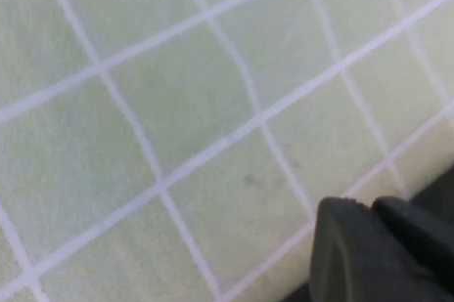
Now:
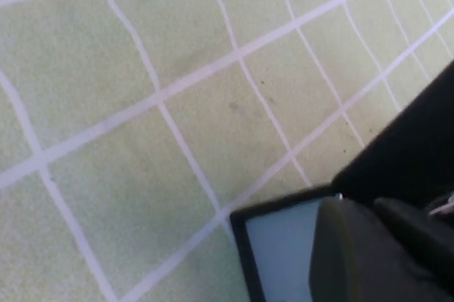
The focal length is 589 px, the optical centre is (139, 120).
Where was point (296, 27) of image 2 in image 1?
[341, 71]
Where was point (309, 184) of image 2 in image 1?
hidden
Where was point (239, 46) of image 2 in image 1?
[263, 109]
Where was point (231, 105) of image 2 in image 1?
[247, 177]
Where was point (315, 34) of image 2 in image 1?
[364, 74]
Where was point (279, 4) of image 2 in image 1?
[320, 48]
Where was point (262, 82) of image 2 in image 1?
[288, 145]
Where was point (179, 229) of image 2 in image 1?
out of view
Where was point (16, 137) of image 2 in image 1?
[5, 257]
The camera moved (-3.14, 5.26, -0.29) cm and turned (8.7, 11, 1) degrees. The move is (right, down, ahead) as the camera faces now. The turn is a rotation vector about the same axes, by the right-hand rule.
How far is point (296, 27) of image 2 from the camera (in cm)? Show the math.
Match in image 1: (341, 71)
Lens distortion: small
Corrected for the turn = (341, 71) rotated by (-8.7, -11, -1) degrees = (221, 159)
Parallax in y = 159 - 27 = 132 px
Pixels from centre = 159 - 120 = 39 px
Depth = (focal length * move down - pixels from centre * move ahead) / parallax = (589 * 5.26 - 39 * (-0.29)) / 132 = (3098.14 - (-11.31)) / 132 = 3109.45 / 132 = 23.6 cm
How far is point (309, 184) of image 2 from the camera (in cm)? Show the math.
Match in image 1: hidden, so can't triangulate
Depth by eye: about 20.6 cm
